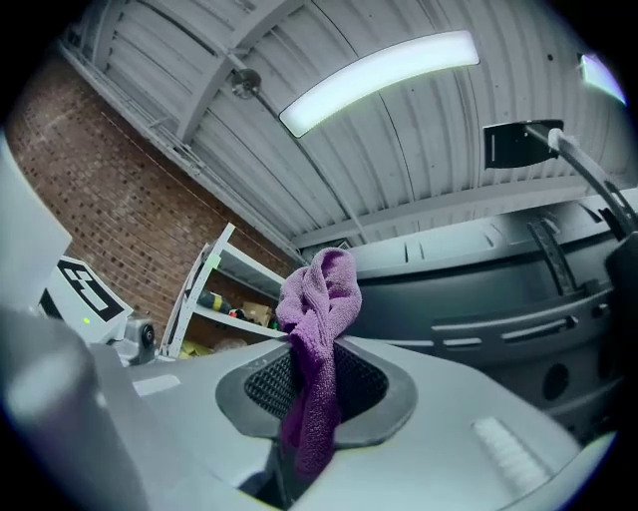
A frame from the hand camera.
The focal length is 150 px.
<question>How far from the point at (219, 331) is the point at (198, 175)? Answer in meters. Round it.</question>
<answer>1.54</answer>
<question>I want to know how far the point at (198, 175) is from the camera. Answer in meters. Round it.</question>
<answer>1.13</answer>
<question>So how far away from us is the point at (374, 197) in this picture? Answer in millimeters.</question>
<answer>1452</answer>
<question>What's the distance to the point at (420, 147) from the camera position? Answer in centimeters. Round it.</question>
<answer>91</answer>
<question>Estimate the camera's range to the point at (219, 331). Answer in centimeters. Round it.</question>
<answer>125</answer>
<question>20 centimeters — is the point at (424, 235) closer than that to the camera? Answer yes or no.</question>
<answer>No.</answer>
